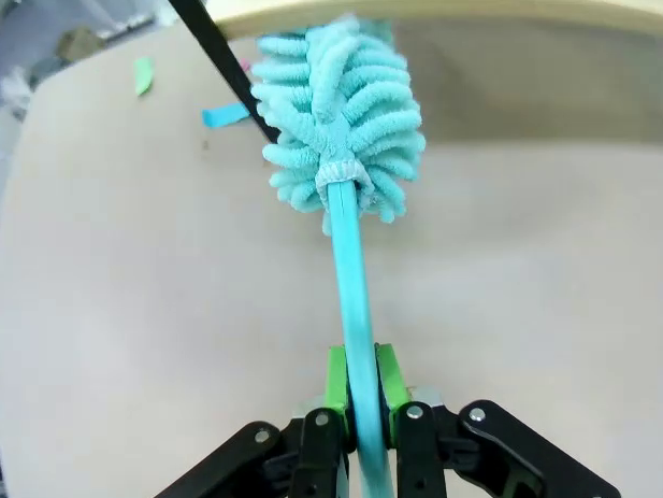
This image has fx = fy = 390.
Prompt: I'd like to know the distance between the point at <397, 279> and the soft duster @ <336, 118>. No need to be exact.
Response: Roughly 15cm.

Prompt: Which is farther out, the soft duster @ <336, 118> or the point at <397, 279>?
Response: The point at <397, 279> is more distant.

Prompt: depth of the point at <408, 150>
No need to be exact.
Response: Looks like 14cm.

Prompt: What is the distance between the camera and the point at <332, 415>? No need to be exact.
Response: Close to 10cm.

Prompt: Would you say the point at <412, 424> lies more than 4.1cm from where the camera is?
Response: Yes

